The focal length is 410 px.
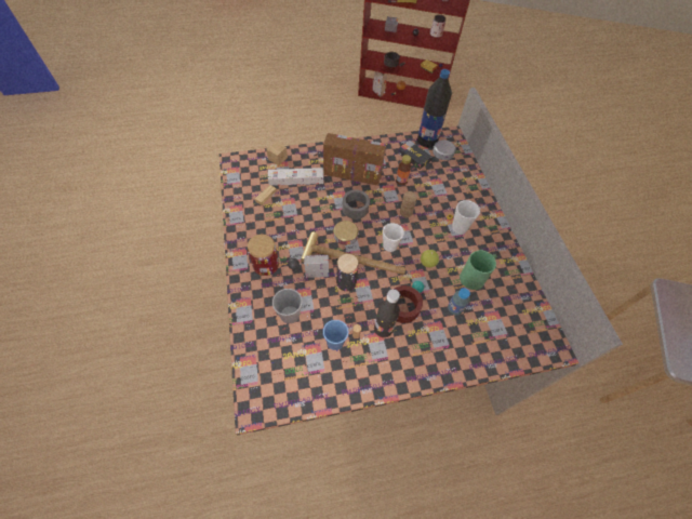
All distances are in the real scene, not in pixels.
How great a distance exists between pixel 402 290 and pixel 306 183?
57.1 cm

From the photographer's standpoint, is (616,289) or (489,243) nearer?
(489,243)

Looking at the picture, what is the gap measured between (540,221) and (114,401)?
187.5 cm

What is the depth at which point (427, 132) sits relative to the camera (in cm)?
160.8

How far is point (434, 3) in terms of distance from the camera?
241.7 cm

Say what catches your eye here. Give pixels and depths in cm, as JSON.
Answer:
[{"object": "bottle", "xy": [435, 110], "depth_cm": 151.8}, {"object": "mug", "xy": [480, 263], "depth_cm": 133.4}]

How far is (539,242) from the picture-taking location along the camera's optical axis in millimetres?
1319

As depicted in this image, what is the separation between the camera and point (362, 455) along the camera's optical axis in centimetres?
172.7

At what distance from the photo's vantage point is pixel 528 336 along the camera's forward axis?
1253 millimetres

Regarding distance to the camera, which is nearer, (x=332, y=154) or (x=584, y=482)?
(x=332, y=154)

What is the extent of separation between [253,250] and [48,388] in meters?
1.348

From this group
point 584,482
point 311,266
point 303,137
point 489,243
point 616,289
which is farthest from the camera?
point 303,137

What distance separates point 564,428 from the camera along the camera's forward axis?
1811 millimetres

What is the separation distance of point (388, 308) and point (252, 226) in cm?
61.2

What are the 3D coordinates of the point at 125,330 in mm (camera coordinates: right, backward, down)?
(-1066, -1982, 343)

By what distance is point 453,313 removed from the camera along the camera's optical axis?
1.277m

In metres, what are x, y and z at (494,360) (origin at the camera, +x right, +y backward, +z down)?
(0.440, -1.210, 0.299)

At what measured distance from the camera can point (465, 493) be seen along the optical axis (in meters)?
1.666
